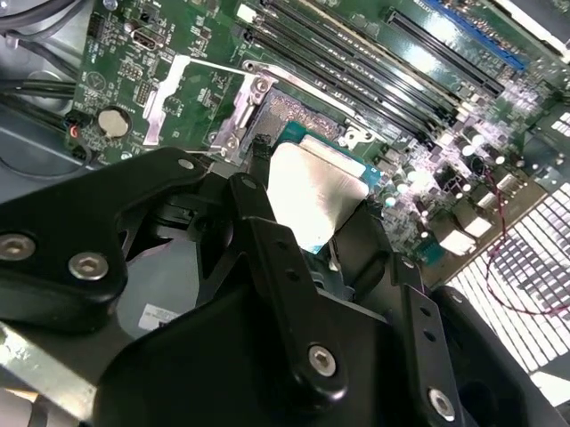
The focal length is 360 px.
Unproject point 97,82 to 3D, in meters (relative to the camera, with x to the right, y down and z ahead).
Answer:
(-0.123, -0.086, 0.233)

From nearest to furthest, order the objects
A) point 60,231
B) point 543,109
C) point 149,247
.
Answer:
1. point 60,231
2. point 149,247
3. point 543,109

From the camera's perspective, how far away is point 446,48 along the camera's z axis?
0.702 feet

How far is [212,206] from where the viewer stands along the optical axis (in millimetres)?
103

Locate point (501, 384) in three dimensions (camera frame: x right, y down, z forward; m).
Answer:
(0.053, 0.042, 0.086)

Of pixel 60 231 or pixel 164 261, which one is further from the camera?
pixel 164 261

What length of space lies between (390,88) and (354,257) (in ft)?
0.462

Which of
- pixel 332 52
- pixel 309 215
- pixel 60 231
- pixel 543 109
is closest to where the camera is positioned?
pixel 60 231

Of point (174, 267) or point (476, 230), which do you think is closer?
point (174, 267)

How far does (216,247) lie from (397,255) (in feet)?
0.200

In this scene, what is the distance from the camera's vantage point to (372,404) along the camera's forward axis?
0.066 m

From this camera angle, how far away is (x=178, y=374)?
56 mm

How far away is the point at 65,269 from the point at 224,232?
0.051 meters

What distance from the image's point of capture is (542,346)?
0.197 meters

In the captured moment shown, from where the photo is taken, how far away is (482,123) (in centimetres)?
24.2

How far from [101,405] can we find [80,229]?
3.2cm

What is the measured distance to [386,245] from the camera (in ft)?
0.417

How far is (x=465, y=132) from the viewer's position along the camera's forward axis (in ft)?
0.811

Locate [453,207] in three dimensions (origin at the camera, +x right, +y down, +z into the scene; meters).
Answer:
(0.136, -0.003, 0.281)

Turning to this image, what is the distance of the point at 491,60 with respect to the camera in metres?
0.219

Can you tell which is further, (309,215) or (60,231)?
(309,215)

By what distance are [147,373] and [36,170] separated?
9.37 inches
